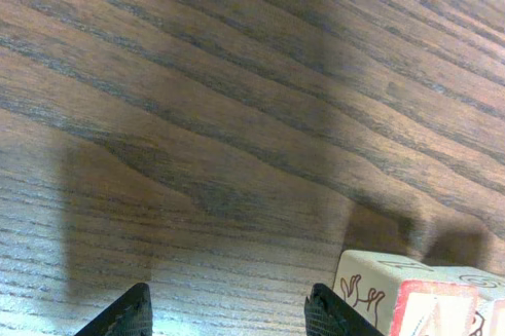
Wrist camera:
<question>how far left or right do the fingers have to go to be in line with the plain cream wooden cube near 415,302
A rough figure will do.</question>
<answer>right: 6 cm</answer>
